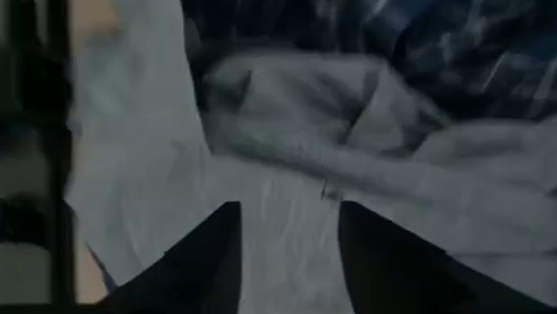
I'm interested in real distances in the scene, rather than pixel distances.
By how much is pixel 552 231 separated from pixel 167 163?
16.1cm

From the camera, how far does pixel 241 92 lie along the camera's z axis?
17.6cm

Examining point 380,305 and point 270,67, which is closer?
point 380,305

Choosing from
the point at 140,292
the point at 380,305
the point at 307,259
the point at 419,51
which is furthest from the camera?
the point at 419,51

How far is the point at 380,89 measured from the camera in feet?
0.598

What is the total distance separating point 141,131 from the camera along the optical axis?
0.558ft

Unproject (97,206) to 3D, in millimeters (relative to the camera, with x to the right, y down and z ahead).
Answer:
(-81, 22, 182)

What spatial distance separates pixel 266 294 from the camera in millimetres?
153

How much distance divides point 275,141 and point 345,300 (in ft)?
0.216

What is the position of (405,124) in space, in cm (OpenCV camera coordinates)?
(5.7, -1.5, 19.1)

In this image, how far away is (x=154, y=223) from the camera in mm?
157

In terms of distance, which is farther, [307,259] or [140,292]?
[307,259]

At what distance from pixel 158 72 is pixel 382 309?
0.134 metres

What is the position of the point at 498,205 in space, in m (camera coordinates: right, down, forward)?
(0.089, 0.020, 0.174)

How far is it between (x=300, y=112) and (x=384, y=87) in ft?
0.129

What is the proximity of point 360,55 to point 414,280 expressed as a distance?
0.139m

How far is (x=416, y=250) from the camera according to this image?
0.251 feet

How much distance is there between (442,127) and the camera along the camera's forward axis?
197mm

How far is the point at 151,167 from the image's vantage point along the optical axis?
0.162 meters

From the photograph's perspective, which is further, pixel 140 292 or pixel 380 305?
pixel 380 305

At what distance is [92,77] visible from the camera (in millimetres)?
217

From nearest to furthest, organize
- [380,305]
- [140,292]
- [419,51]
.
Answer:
1. [140,292]
2. [380,305]
3. [419,51]

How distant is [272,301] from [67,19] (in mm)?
258
